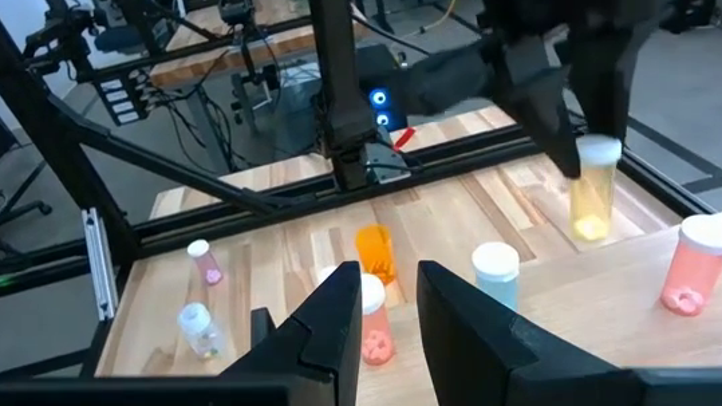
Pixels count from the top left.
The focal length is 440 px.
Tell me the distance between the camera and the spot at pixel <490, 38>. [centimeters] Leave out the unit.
22.1

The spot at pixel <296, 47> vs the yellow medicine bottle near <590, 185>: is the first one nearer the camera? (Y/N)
N

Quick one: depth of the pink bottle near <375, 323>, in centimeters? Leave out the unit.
25.7

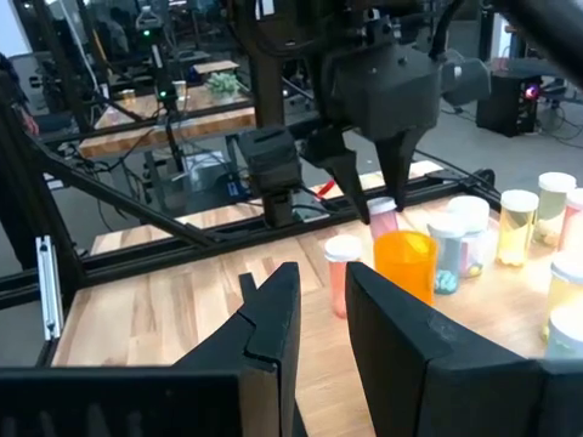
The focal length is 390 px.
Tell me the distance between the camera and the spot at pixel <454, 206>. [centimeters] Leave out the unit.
31.7

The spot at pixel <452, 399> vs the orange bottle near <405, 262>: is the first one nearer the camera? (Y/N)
Y

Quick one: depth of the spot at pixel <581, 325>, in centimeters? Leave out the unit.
19.4

